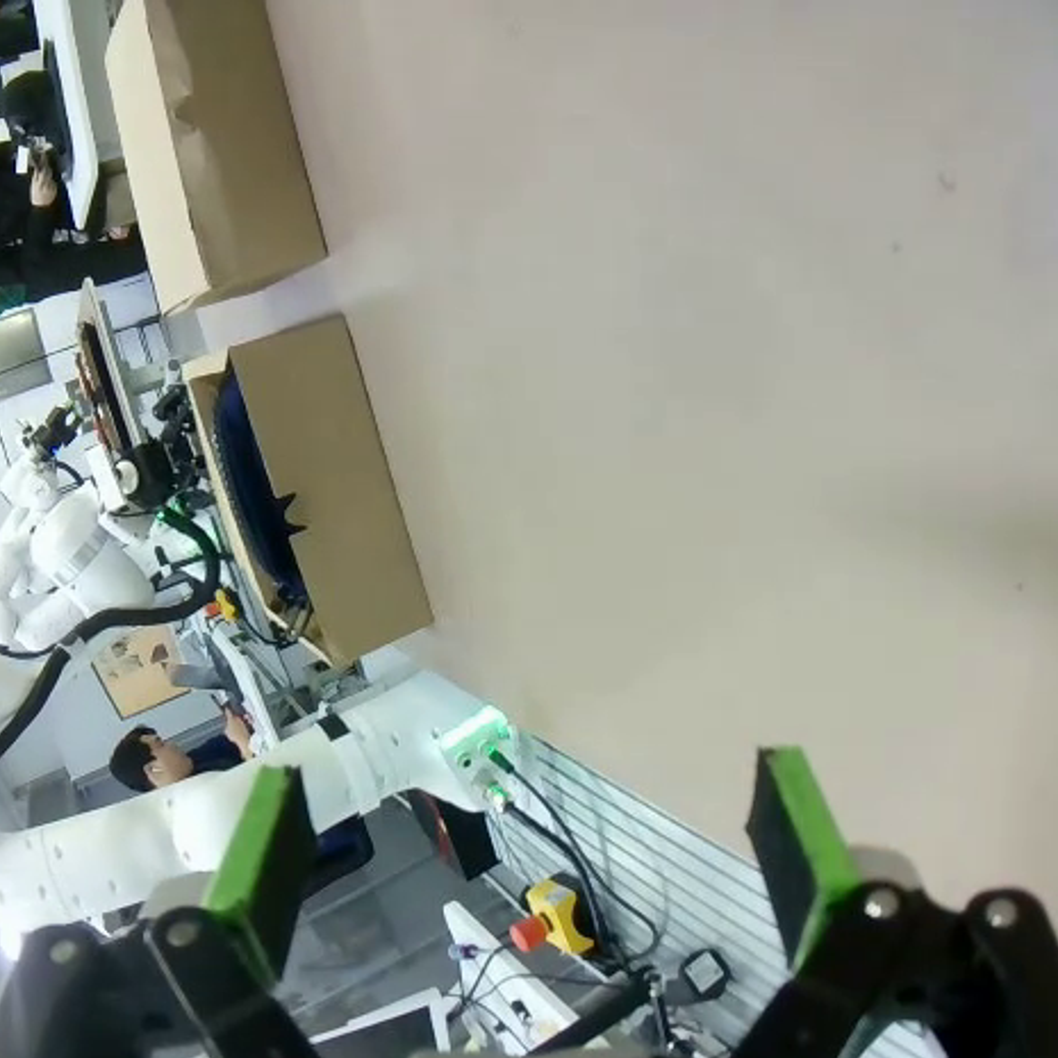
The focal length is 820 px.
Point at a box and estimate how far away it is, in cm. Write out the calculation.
Position in the image: (306, 392)
Edges: (260, 342), (354, 659)
Size in the image = sqrt((354 - 260)**2 + (659 - 342)**2) = 331 px
Real size ~ 23.3 cm
Distance = focal length * real size / size in the image = 820 * 23.3 / 331 = 57.7 cm
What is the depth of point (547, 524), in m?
0.42
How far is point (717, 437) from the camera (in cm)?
29.6
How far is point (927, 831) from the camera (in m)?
0.27
